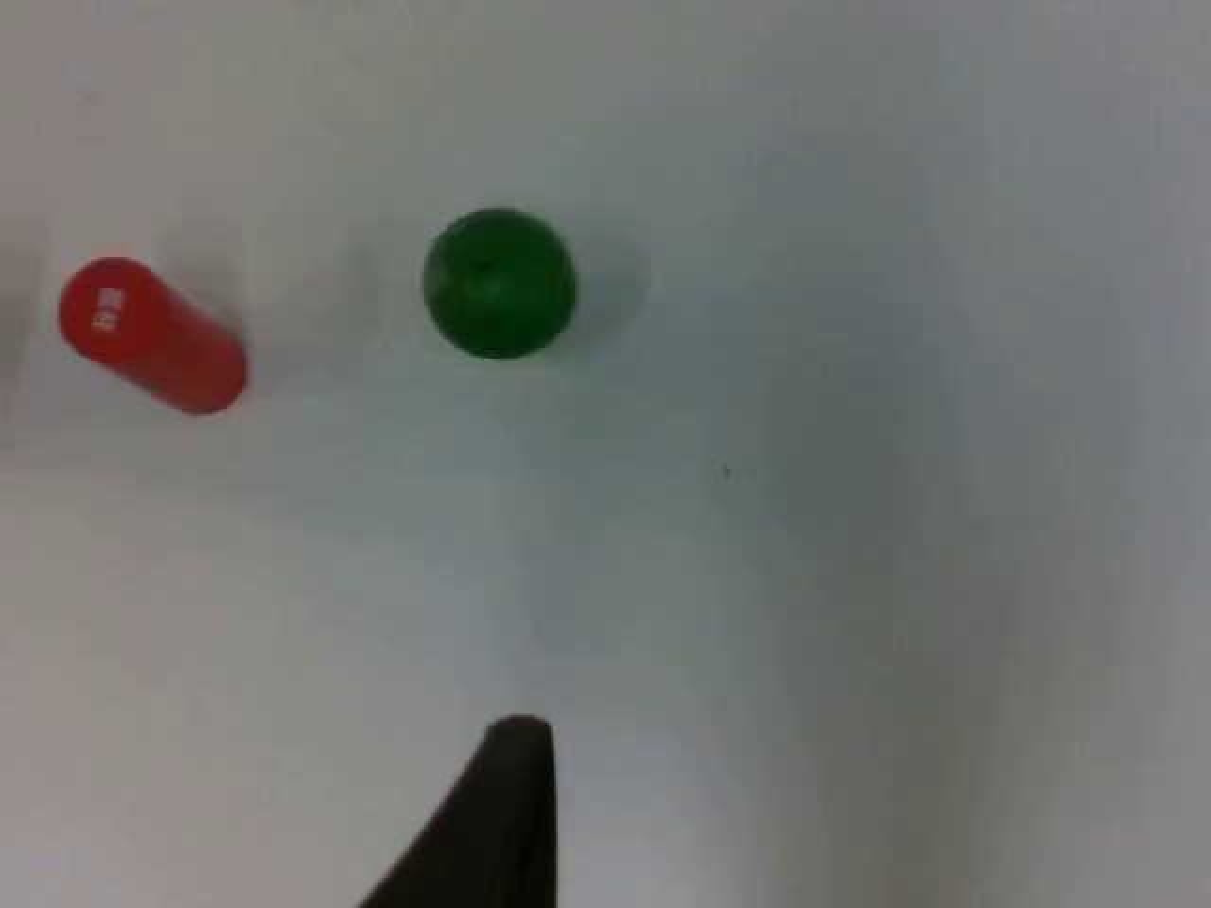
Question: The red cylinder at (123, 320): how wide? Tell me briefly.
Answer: The red cylinder at (123, 320): about 1.0 in.

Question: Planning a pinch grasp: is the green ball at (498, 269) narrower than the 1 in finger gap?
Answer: Nope.

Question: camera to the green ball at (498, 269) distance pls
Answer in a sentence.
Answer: It's 12.4 in away.

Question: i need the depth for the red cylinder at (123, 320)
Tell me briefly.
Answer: About 11.7 in.

